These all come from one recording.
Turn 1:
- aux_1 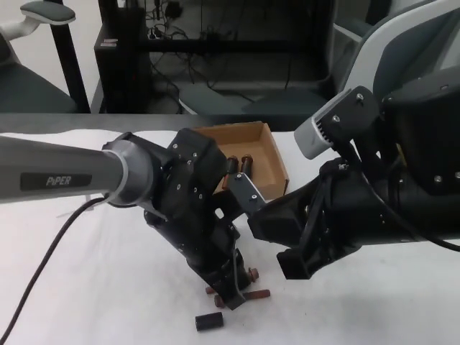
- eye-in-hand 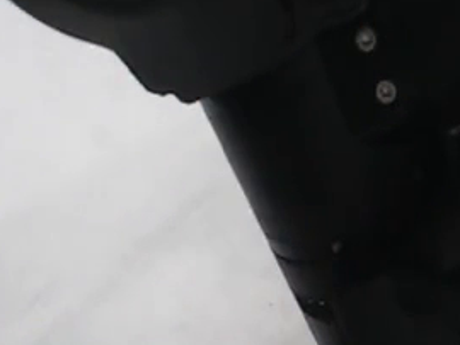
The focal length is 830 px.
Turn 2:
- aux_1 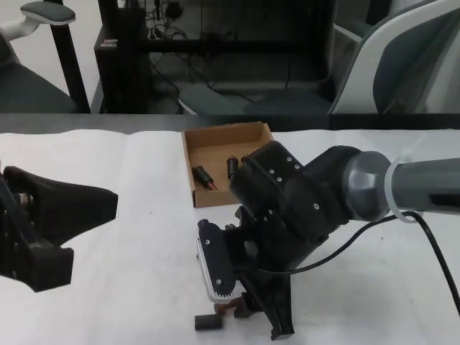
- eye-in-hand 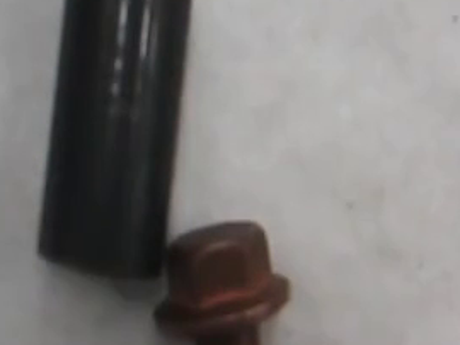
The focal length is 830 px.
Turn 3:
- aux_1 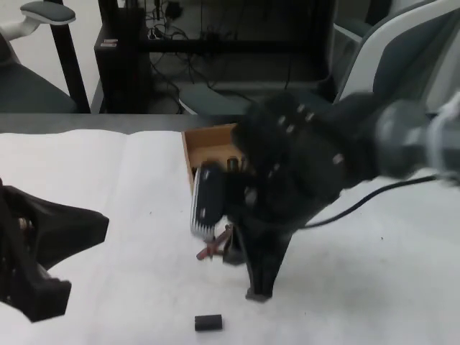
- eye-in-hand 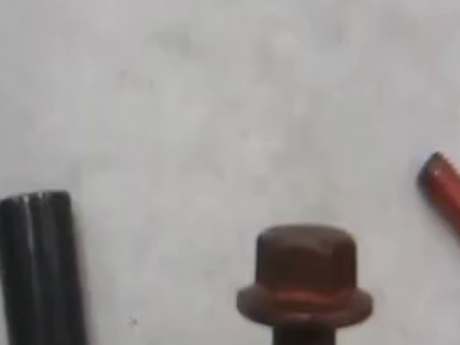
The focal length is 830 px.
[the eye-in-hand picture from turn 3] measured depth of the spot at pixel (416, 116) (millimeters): 195
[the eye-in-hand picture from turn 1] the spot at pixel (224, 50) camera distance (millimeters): 154
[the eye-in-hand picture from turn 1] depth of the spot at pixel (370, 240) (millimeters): 179
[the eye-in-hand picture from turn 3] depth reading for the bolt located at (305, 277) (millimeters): 104
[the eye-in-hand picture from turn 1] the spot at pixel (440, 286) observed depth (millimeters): 181
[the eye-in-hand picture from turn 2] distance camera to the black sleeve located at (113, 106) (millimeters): 114
